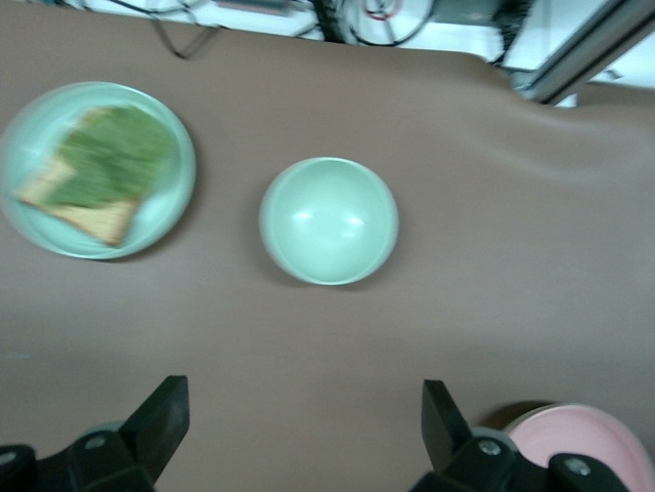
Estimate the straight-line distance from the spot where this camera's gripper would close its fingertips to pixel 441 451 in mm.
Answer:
62

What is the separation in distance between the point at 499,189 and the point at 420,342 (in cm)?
21.1

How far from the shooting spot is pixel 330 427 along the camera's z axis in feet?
1.420

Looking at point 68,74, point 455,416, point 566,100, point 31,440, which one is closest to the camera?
point 455,416

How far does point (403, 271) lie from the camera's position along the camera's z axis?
0.462m

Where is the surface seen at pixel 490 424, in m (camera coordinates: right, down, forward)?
(0.180, 0.196, 0.444)

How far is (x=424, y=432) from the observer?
144 mm

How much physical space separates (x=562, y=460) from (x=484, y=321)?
38.4 centimetres

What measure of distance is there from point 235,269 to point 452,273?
251mm

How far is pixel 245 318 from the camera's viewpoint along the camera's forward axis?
0.443 metres

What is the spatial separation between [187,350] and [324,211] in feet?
0.707

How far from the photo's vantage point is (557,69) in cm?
45.0

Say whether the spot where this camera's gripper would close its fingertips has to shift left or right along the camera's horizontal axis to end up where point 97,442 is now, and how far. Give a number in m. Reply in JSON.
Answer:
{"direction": "left", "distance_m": 0.051}

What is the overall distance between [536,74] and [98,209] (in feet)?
1.766

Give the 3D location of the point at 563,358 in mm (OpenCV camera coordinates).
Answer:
(272, 126, 460)

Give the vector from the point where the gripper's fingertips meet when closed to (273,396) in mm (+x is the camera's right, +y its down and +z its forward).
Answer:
(-52, 97, 269)

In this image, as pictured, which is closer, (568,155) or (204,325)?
(204,325)

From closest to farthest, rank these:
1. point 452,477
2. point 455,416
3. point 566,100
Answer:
point 452,477
point 455,416
point 566,100

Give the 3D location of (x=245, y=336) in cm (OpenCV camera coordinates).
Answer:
(-9.5, 9.6, 44.0)

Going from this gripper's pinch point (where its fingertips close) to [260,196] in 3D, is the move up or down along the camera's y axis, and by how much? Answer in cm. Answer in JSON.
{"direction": "up", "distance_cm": 12.5}

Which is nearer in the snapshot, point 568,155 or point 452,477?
point 452,477

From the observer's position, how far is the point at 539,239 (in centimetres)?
47.9

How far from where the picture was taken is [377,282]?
45.8cm

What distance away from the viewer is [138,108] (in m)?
0.445

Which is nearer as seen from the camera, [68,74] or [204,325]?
[204,325]

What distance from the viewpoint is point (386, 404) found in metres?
0.440

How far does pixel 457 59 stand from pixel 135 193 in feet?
1.392
